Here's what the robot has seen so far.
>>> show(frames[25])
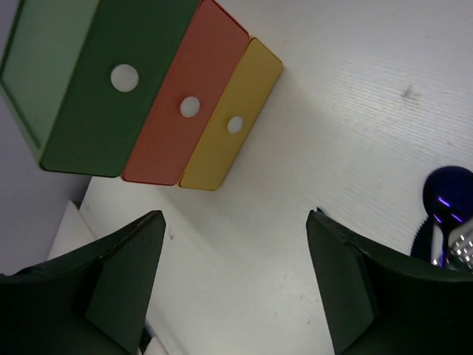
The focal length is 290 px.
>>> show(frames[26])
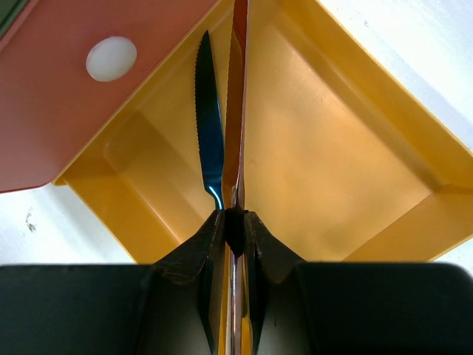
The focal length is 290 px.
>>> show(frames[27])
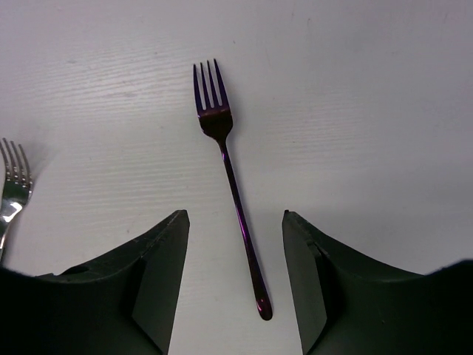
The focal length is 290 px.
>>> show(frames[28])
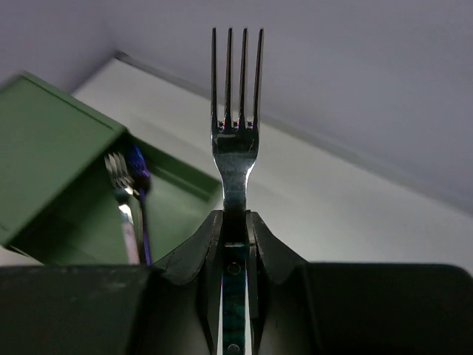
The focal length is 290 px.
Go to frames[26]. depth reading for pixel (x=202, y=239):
10cm
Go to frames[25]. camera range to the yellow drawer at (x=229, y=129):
35cm
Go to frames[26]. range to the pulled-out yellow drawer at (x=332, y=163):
21cm
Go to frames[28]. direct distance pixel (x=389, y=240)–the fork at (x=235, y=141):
52cm
